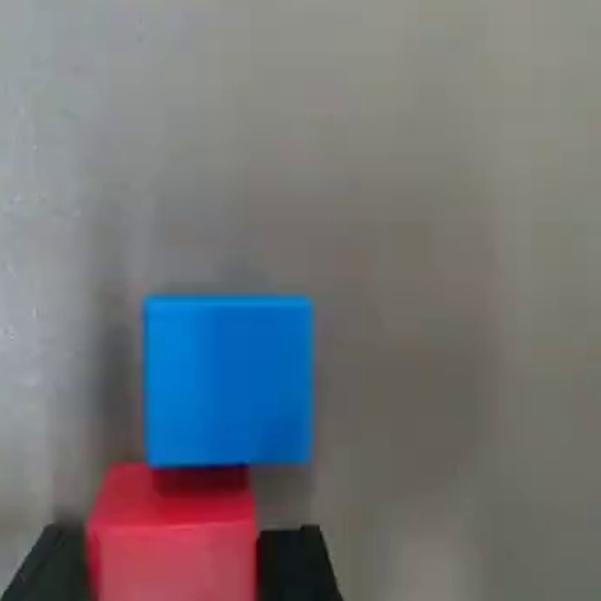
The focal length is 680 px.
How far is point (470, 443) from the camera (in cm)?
18.4
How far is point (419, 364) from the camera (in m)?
0.180
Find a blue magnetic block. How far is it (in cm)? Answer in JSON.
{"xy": [225, 378], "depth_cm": 13.9}
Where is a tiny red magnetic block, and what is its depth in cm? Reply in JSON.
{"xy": [171, 589], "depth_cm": 13.2}
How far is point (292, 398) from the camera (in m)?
0.141
